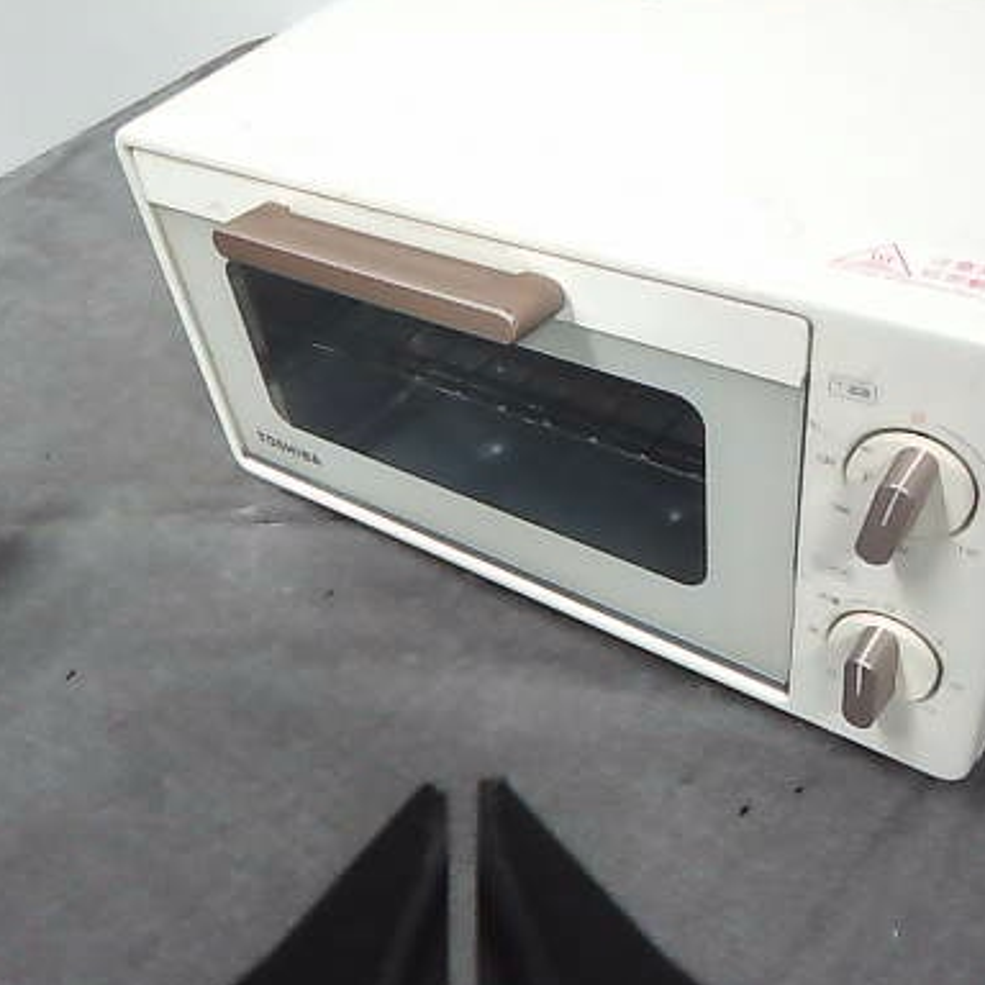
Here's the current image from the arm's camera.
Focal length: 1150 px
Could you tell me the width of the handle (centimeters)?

2.3 cm.

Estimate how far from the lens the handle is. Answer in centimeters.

36.5 cm.

